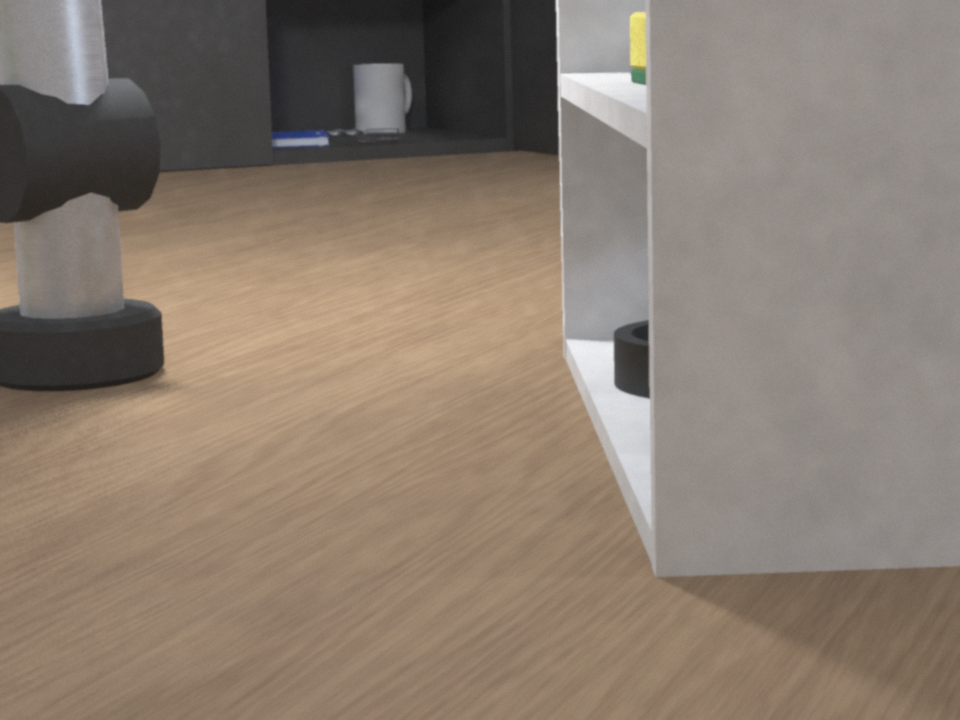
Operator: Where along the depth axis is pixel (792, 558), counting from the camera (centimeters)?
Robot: 62
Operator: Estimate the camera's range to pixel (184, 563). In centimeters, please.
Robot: 65
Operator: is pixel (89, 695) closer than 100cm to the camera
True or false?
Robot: true
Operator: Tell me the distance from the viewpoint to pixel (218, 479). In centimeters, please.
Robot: 77
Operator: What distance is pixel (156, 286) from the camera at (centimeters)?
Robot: 132
